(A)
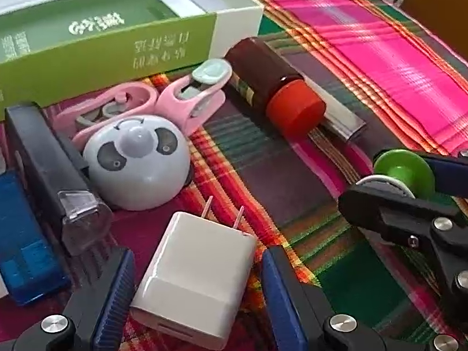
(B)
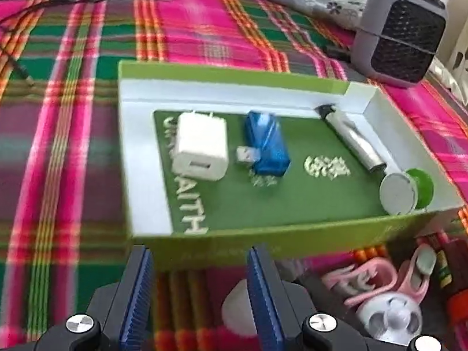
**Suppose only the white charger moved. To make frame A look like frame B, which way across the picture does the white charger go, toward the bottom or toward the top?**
Toward the top.

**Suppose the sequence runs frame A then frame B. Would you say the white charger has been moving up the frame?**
Yes.

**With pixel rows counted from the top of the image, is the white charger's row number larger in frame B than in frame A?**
No.

